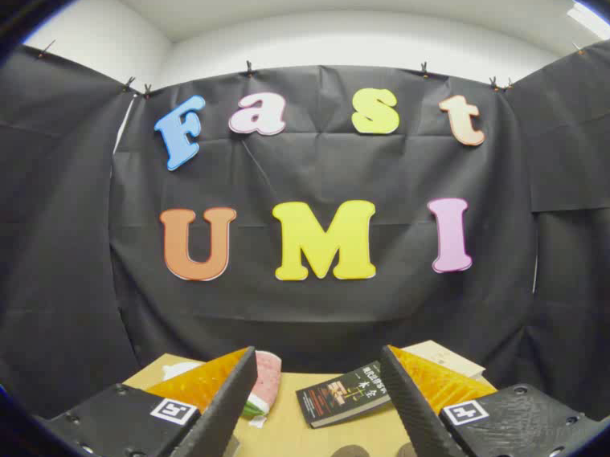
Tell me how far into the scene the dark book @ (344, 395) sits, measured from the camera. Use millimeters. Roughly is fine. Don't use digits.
Five hundred fifteen millimetres

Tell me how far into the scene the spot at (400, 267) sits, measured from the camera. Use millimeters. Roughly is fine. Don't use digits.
Eight hundred seventy millimetres

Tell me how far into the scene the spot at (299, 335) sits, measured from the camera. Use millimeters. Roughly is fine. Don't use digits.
Eight hundred sixty-nine millimetres

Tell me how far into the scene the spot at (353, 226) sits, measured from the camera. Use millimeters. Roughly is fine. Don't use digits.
Nine hundred five millimetres

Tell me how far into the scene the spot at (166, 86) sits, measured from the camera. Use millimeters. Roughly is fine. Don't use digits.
One thousand one hundred forty-eight millimetres

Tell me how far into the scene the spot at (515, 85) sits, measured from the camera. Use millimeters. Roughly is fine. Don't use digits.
Eight hundred thirty-seven millimetres

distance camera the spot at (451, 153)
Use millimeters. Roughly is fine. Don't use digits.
Nine hundred twelve millimetres

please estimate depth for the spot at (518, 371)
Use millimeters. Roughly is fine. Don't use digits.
Six hundred eighty-four millimetres

